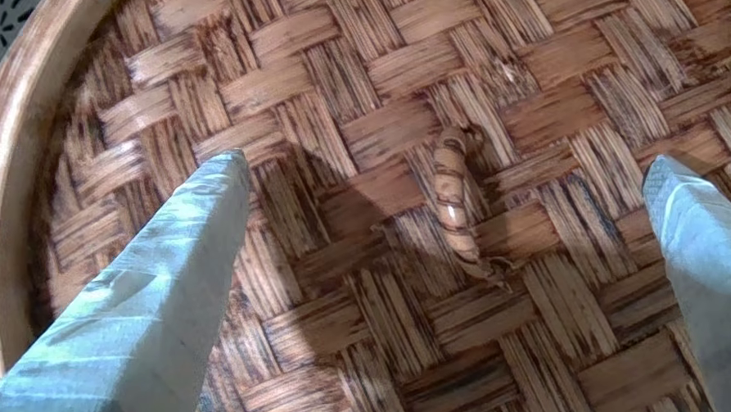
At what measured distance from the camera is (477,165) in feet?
0.44

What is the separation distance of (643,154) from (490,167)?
0.130 feet

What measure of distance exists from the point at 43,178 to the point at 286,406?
96 millimetres

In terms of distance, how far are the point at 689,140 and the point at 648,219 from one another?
0.03m

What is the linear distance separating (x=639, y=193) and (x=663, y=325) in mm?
32

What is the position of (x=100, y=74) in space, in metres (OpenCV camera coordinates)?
(-0.079, -0.039, 0.160)

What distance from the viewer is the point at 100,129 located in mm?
157

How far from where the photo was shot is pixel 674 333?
12.1 centimetres

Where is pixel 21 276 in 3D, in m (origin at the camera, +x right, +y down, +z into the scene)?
(-0.094, 0.019, 0.153)

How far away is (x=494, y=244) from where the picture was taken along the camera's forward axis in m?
0.13

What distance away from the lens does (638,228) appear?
12.7 cm

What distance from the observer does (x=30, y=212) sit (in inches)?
6.15

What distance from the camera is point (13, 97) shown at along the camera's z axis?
0.502 ft

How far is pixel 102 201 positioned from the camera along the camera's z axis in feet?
0.50
